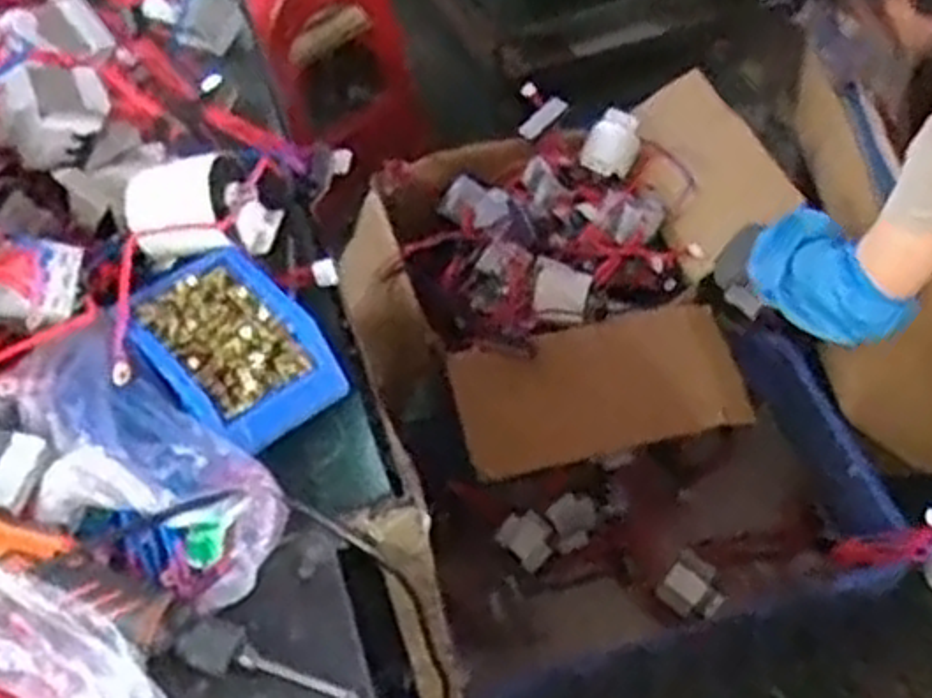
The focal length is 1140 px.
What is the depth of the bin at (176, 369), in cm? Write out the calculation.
Endpoints: (170, 271), (300, 426)
Physical size ≈ 15.5 cm
Apparent size = sqrt((300 - 170)^2 + (426 - 271)^2) = 202 px
Depth = focal length * physical size / apparent size = 1140 * 15.5 / 202 = 87.5 cm
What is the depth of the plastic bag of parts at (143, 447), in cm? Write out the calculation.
Endpoints: (16, 367), (254, 588)
Physical size ≈ 22.3 cm
Apparent size = sqrt((254 - 16)^2 + (588 - 367)^2) = 325 px
Depth = focal length * physical size / apparent size = 1140 * 22.3 / 325 = 78.2 cm
